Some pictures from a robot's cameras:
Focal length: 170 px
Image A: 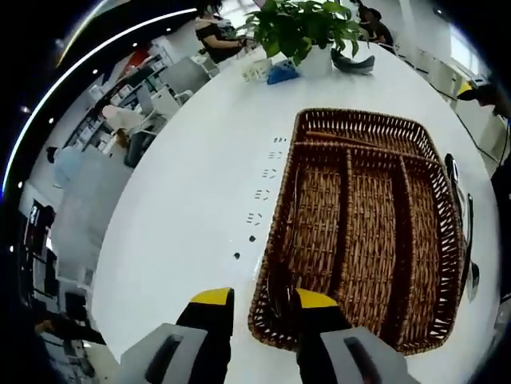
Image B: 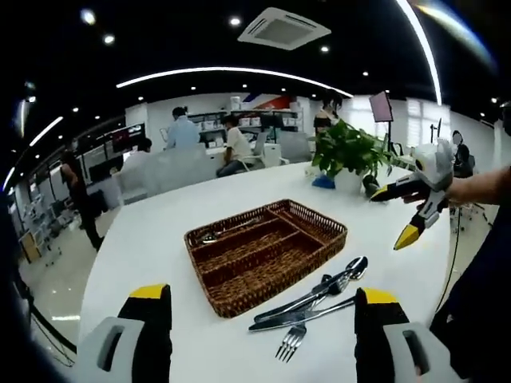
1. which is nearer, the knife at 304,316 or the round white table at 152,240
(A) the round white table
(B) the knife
B
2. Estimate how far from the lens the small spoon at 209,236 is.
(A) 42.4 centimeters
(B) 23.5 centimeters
A
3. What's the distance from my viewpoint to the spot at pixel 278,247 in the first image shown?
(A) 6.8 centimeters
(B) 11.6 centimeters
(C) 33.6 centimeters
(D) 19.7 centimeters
D
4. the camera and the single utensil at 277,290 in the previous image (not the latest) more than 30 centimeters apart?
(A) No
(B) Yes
A
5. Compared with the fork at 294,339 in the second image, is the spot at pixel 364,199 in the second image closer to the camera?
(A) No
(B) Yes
A
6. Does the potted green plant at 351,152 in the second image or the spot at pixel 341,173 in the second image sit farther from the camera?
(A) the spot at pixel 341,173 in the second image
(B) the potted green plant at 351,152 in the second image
A
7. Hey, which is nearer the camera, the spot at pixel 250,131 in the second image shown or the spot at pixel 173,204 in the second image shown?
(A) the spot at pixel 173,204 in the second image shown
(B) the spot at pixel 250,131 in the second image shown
A
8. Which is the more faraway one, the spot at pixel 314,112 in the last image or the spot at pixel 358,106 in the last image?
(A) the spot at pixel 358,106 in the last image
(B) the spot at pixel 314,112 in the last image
B
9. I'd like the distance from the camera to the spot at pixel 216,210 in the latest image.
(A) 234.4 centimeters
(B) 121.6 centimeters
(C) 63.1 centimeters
C
